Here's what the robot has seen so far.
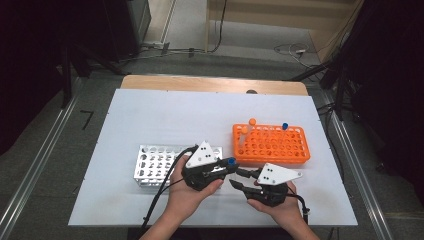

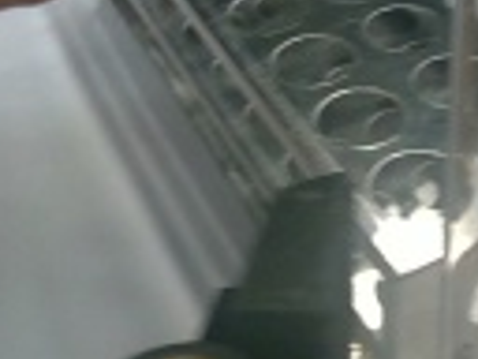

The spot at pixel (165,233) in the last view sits 10 inches from the camera.
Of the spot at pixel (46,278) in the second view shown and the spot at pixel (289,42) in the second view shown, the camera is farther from the spot at pixel (46,278) in the second view shown.
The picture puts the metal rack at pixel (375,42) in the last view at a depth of 7 inches.
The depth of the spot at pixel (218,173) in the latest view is 11 inches.
